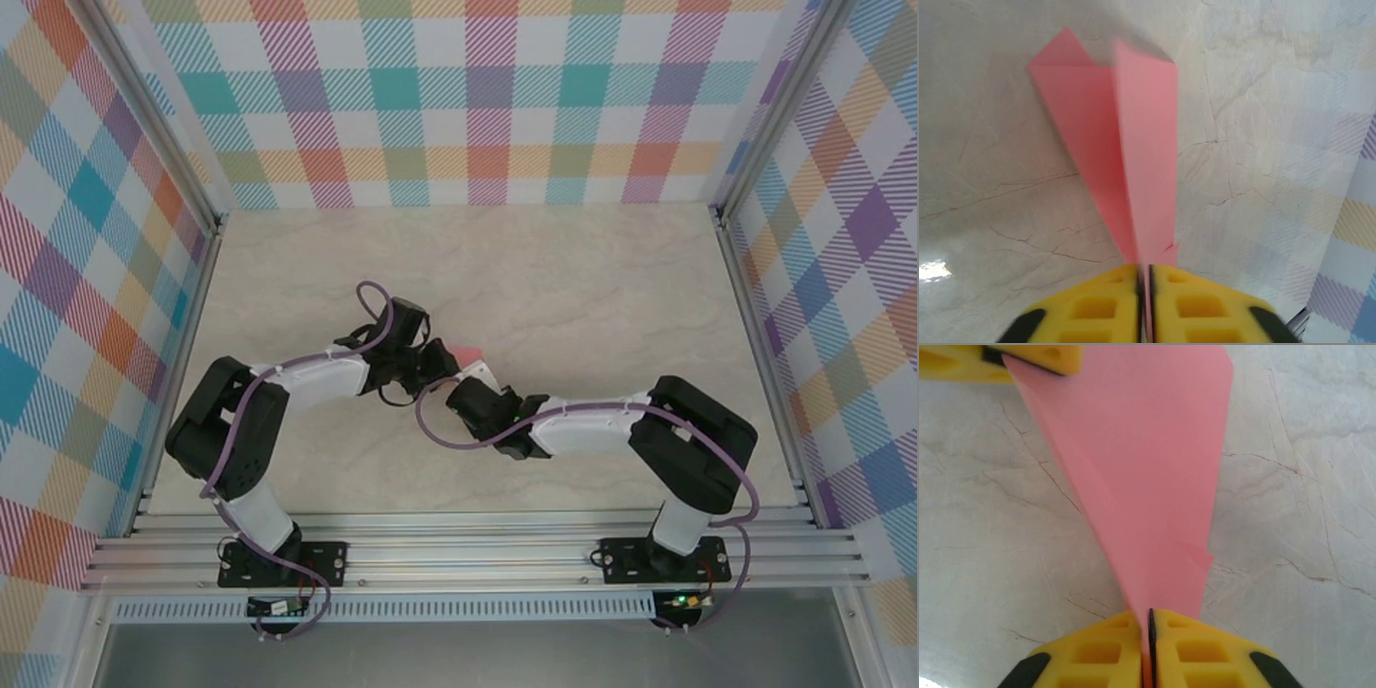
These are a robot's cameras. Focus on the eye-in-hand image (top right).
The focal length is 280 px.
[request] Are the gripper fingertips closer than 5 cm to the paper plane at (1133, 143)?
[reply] No
